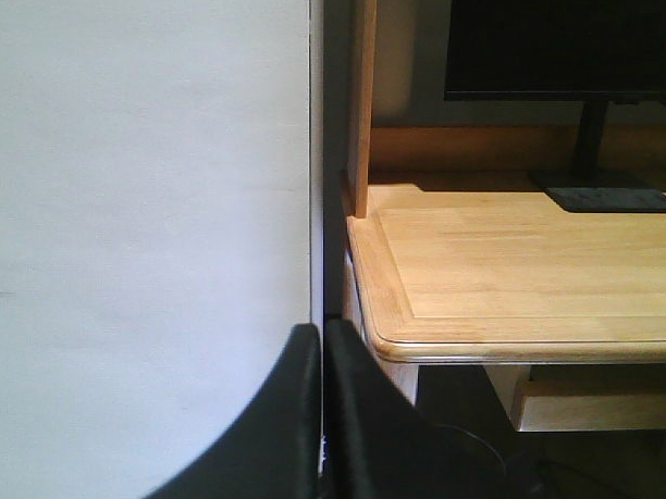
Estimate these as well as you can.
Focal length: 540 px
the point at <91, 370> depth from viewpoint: 86.4 cm
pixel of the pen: Pen not visible
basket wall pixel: Not in frame
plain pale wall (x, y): <146, 204>
